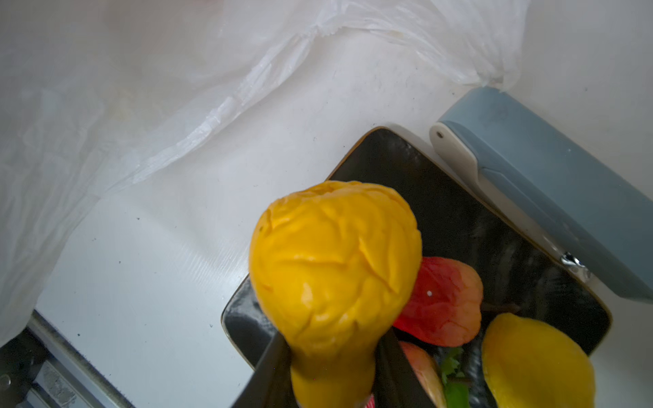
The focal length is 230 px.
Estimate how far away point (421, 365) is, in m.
0.139
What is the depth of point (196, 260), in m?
0.215
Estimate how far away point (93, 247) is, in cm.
23.4
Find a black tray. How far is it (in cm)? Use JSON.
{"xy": [529, 285], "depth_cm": 15.9}
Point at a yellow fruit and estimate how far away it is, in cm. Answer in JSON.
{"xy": [325, 306], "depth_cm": 6.2}
